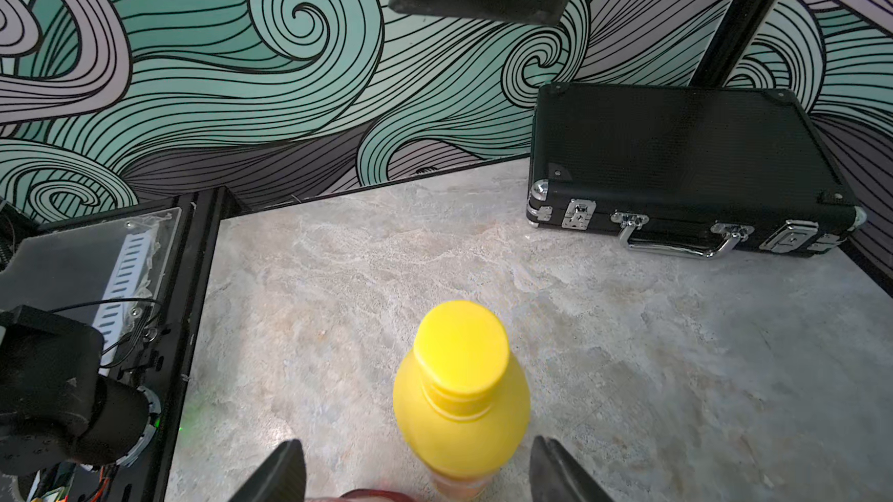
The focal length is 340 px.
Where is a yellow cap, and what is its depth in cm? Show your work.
Position in the image: (461, 350)
Edges: (415, 337), (500, 378)
Apparent size = √((500 − 415)² + (378 − 337)²) = 94 px
True size ≈ 2.6 cm
Distance from the camera = focal length × true size / apparent size = 340 × 2.6 / 94 = 9.4 cm
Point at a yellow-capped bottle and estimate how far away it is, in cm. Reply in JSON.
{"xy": [461, 386], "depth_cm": 9.3}
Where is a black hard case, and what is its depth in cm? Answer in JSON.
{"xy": [696, 158], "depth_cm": 37.8}
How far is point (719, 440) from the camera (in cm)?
28.7
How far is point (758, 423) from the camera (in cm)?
29.1
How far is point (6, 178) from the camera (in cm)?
45.6
